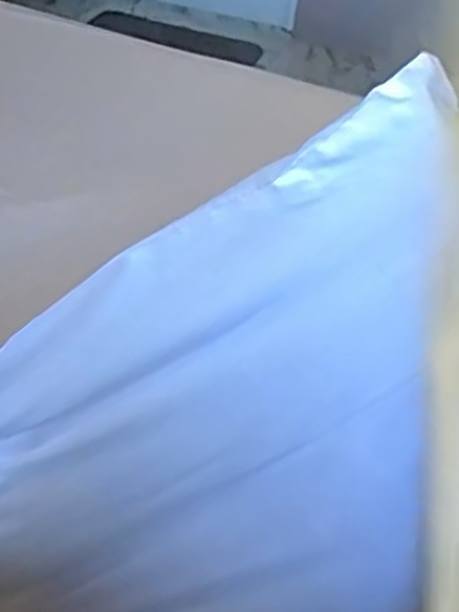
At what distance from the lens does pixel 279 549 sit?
494 mm

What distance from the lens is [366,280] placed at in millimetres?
492

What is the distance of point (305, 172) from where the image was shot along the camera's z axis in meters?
0.512

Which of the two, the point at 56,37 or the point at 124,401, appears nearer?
the point at 124,401

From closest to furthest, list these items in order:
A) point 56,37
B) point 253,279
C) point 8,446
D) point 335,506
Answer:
point 8,446 → point 253,279 → point 335,506 → point 56,37

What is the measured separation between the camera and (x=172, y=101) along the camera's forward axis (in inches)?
52.37

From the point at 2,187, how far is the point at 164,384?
62.3 cm

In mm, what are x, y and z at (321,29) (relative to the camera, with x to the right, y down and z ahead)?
(281, -877, 2466)

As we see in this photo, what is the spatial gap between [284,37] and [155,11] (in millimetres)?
529

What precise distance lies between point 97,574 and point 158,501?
5.5cm

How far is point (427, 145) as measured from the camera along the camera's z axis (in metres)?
0.509

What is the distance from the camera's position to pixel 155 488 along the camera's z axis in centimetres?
44.1

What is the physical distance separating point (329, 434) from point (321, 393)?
28 millimetres

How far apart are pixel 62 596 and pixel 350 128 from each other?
0.345 m

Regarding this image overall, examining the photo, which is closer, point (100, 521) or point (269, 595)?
point (100, 521)

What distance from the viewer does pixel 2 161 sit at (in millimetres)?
1008

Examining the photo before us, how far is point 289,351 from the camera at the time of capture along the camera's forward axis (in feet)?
1.540

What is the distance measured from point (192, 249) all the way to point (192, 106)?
3.024ft

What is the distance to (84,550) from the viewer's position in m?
0.430

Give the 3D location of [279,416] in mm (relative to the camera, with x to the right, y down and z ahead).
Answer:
(28, 66, 475)

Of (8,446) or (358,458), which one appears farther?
(358,458)

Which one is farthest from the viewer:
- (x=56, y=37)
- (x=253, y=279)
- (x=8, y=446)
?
(x=56, y=37)

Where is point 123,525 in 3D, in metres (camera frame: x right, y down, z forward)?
(-0.062, 0.126, 0.439)
